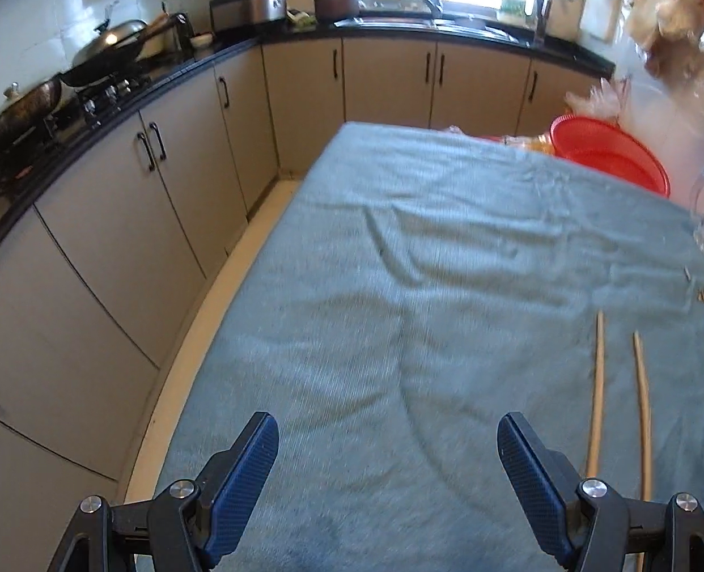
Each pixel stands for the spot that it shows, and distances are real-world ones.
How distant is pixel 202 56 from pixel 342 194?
3.710ft

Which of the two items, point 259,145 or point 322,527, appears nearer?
point 322,527

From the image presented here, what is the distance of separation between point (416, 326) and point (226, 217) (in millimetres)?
1236

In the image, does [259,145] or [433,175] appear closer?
[433,175]

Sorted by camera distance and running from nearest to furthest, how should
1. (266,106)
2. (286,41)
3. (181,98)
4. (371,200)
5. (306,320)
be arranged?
(306,320), (371,200), (181,98), (286,41), (266,106)

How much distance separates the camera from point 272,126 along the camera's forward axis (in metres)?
1.527

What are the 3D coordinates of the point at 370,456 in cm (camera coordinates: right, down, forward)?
(1.0, 10.6, 19.9)

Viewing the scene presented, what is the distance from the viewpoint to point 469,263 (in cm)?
30.7

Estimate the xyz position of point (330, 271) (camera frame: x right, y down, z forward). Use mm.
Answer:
(-19, -12, 304)

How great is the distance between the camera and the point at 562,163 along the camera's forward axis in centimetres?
45.0

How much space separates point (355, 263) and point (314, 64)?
4.364 ft

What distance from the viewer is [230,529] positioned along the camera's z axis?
0.226 feet

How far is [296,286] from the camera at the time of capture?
0.294 meters

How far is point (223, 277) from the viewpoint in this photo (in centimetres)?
133.0

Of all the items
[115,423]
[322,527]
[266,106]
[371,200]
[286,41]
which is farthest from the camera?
[266,106]

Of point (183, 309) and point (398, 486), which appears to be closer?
point (398, 486)

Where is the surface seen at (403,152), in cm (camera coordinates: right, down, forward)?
(6.7, -18.4, 44.9)

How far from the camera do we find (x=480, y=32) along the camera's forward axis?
1100 mm

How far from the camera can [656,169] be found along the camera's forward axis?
0.602m

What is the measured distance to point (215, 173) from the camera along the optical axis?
46.29 inches

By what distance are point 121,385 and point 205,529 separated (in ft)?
3.275

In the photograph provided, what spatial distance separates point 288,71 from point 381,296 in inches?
55.93

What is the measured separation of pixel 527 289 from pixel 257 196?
57.46 inches
